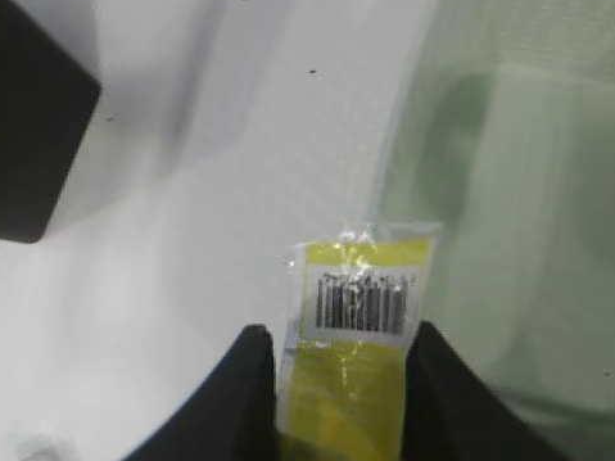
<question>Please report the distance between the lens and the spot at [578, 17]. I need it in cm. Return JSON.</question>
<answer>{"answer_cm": 24.1}</answer>
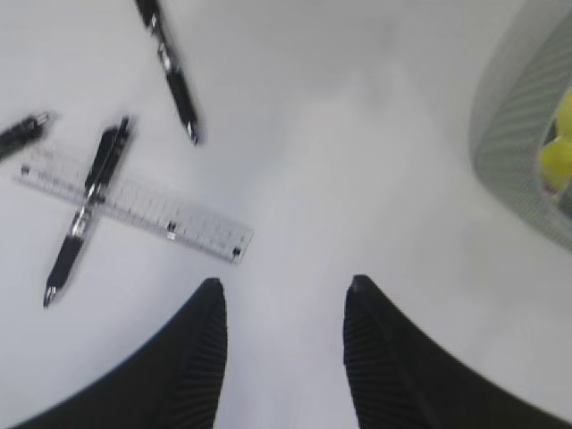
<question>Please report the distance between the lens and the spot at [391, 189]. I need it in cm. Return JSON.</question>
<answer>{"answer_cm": 33.0}</answer>
